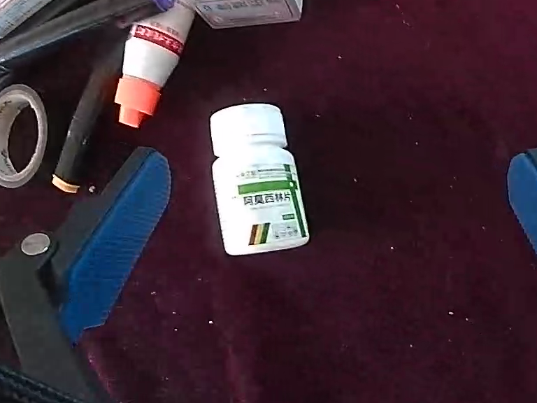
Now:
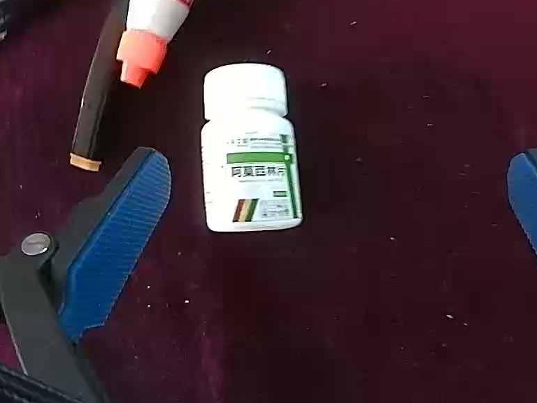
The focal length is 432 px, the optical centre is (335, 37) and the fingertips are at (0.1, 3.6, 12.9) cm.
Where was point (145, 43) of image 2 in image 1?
[139, 88]
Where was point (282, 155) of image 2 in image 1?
[287, 183]
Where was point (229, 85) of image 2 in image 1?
[234, 123]
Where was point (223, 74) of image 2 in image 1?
[227, 114]
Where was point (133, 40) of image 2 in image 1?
[129, 86]
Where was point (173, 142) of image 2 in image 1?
[184, 177]
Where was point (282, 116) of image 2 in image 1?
[284, 148]
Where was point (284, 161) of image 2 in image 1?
[289, 187]
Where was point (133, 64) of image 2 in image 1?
[130, 108]
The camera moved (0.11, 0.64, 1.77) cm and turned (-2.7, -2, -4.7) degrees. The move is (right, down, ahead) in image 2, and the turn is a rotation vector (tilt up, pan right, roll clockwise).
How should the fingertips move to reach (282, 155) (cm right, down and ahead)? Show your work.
Same point in image 1: (287, 183)
Lens distortion: too large to triangulate
Depth by eye ~ 14.2 cm
Right of the camera = (x - centre x) * depth / focal length = (282 - 335) * 14.2 / 432 = -1.7 cm
Down from the camera = (y - centre y) * depth / focal length = (155 - 37) * 14.2 / 432 = 3.9 cm
Offset = (right, down, depth) - fingertips = (-1.7, 3.9, 14.2) - (0.1, 3.6, 12.9) = (-1.8, 0.3, 1.3) cm
Is that point where the fingertips would close? maybe
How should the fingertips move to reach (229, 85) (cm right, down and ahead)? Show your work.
Same point in image 1: (234, 123)
Lens distortion: too large to triangulate
Depth by eye ~ 14.7 cm
Right of the camera = (x - centre x) * depth / focal length = (229 - 335) * 14.7 / 432 = -3.6 cm
Down from the camera = (y - centre y) * depth / focal length = (85 - 37) * 14.7 / 432 = 1.6 cm
Offset = (right, down, depth) - fingertips = (-3.6, 1.6, 14.7) - (0.1, 3.6, 12.9) = (-3.7, -2.0, 1.8) cm
Is that point where the fingertips would close? no
